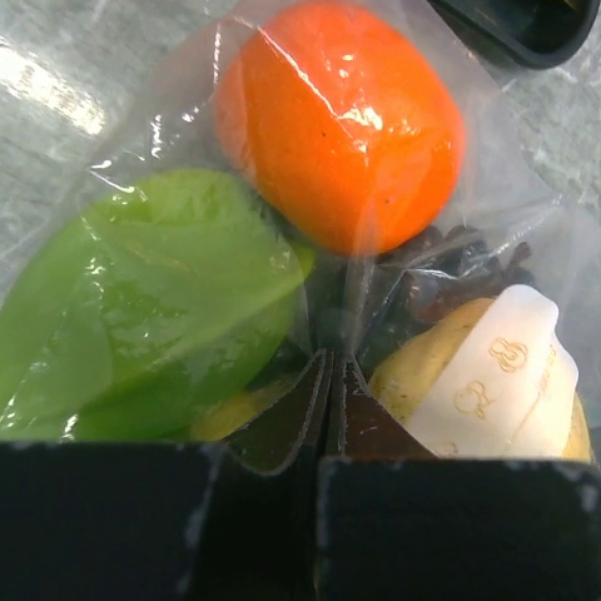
Shove the orange at (339,122) toward the green fruit at (155,303): does it go left or right in this picture? -> Left
Is the green fruit at (155,303)'s pixel column index in the image lower than the orange at (339,122)'s? -> Yes
